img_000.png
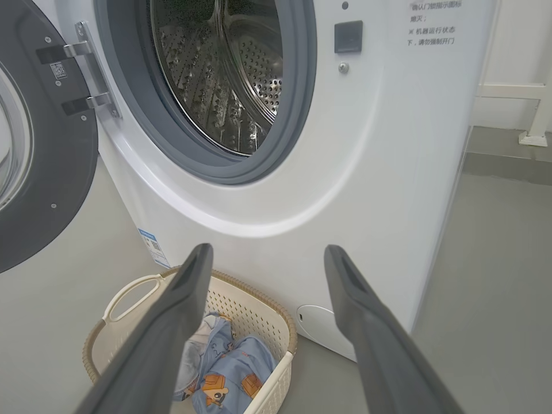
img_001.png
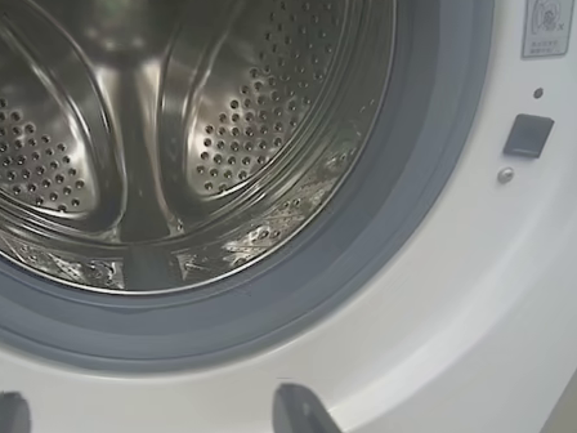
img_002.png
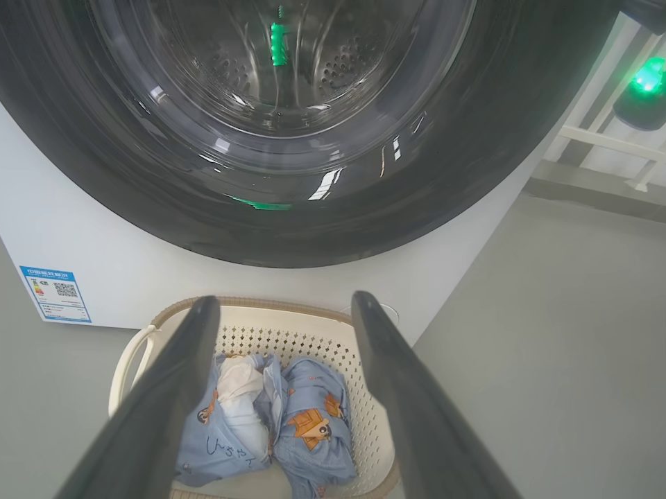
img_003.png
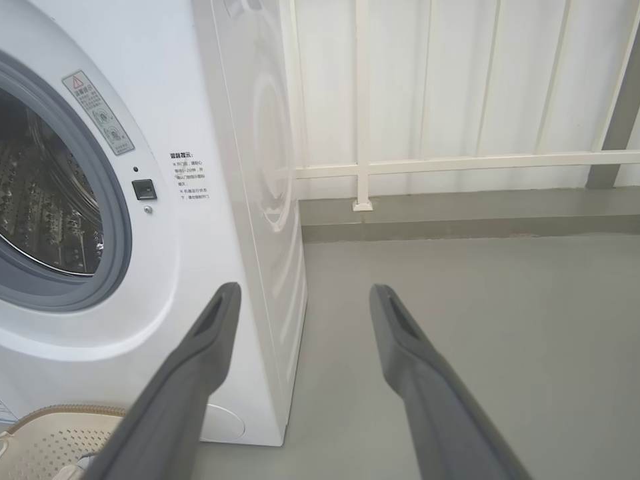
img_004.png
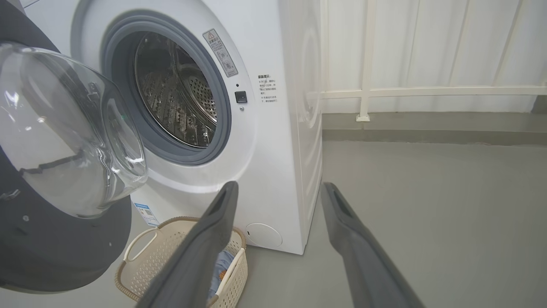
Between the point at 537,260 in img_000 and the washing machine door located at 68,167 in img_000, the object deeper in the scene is the point at 537,260 in img_000.
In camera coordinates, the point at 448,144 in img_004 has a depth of 990 mm.
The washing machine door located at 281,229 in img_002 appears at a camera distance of 355 mm.
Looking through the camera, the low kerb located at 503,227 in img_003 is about 1126 mm away.
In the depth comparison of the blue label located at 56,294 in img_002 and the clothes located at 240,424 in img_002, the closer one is the clothes.
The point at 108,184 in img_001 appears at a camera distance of 655 mm.
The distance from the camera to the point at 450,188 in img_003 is 1354 mm.
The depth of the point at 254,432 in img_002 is 363 mm.
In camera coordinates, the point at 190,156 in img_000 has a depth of 439 mm.
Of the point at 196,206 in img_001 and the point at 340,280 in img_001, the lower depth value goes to the point at 340,280 in img_001.
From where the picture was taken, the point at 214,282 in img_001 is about 396 mm away.
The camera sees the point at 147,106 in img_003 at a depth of 286 mm.
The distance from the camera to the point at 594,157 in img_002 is 1611 mm.
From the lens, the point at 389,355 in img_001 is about 416 mm away.
